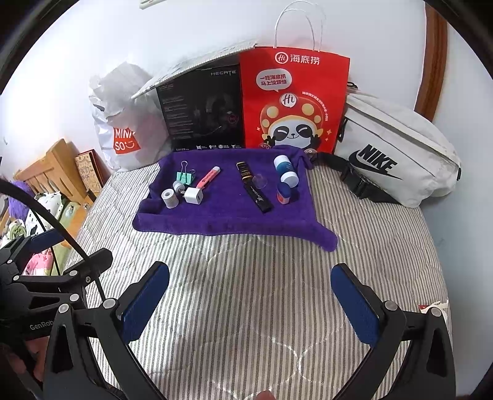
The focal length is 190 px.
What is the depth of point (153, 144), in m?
0.45
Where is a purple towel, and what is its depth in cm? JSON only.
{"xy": [226, 209], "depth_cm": 36.8}
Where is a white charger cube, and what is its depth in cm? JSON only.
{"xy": [194, 195], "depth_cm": 36.2}
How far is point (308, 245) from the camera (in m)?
0.31
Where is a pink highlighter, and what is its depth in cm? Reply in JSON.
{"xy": [216, 170], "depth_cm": 42.8}
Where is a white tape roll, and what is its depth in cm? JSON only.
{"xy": [168, 196], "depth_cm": 35.8}
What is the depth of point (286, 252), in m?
0.31
